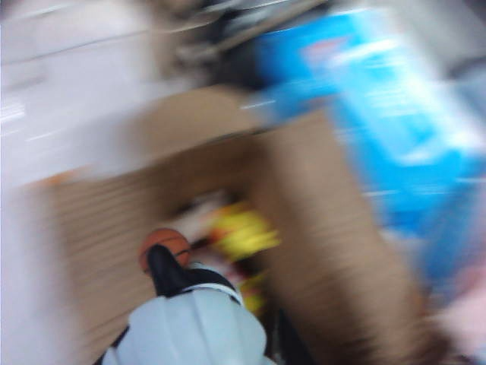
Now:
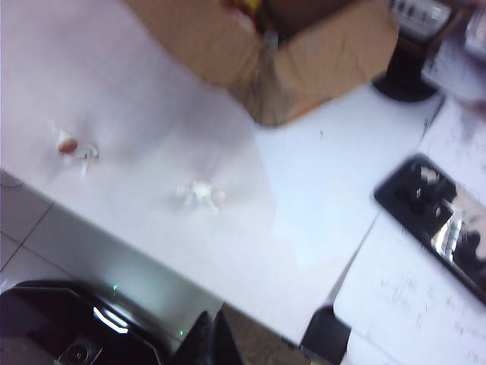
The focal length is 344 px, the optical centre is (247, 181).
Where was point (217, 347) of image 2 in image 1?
on the gripper
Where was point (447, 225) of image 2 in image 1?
out of view
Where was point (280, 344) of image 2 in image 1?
out of view
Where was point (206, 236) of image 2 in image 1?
out of view
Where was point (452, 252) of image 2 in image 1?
out of view
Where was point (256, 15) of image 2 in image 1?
[241, 265]
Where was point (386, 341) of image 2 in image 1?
out of view
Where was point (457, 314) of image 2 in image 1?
out of view
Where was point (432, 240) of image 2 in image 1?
out of view
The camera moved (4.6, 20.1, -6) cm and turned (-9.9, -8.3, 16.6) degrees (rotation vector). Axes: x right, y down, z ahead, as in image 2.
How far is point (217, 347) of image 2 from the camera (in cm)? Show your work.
In image 1: it moves with the camera, so can't triangulate
Depth by eye: about 7.8 cm
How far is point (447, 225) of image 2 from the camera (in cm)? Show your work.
In image 1: out of view, so can't triangulate
Depth by eye: about 36.4 cm
